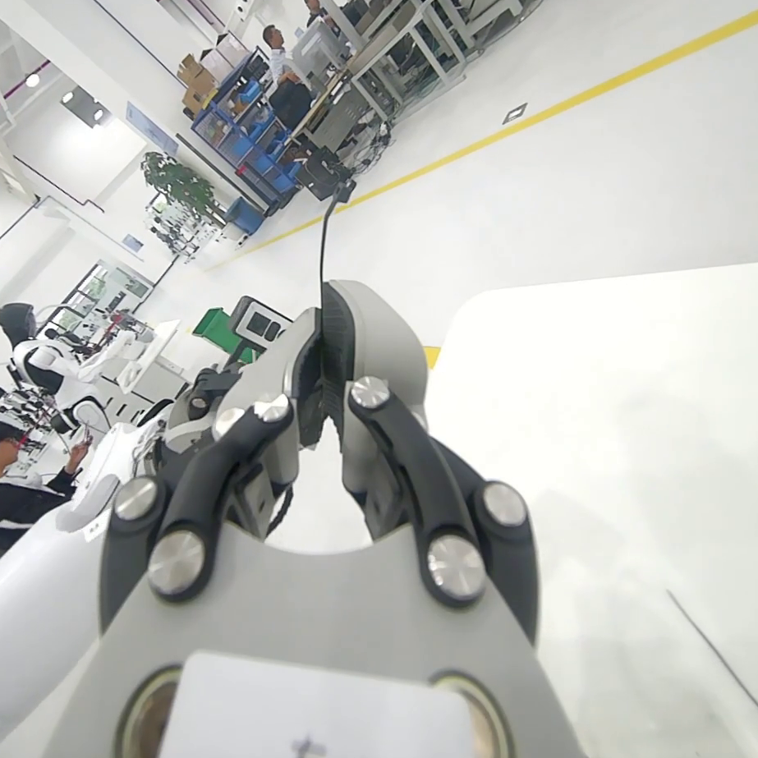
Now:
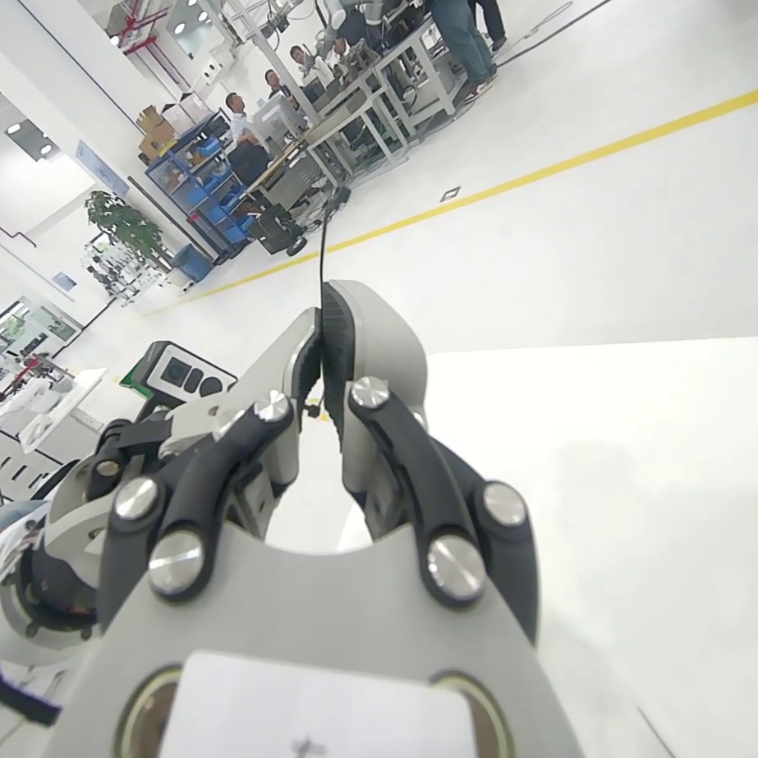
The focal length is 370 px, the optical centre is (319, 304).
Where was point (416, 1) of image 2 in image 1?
out of view
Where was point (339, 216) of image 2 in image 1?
[389, 153]
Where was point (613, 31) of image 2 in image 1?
out of view
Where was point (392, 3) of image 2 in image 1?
out of view
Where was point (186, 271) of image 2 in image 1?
[240, 225]
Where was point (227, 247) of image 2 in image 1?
[277, 197]
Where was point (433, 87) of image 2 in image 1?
out of view
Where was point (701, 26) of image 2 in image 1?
out of view
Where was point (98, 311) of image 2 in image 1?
[164, 269]
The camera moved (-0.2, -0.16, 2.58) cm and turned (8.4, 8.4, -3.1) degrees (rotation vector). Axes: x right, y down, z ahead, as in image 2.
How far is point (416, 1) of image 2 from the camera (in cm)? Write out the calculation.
Match in image 1: out of view, so can't triangulate
Estimated depth ≈ 327.5 cm
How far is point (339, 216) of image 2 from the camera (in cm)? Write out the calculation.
Match in image 1: (389, 153)
Lens distortion: small
Corrected for the turn = (389, 153) rotated by (-8.4, -8.4, 3.1) degrees = (338, 217)
Shift in x = 338 − 339 = -1 px, too small to triangulate
Estimated depth ≈ 365.5 cm
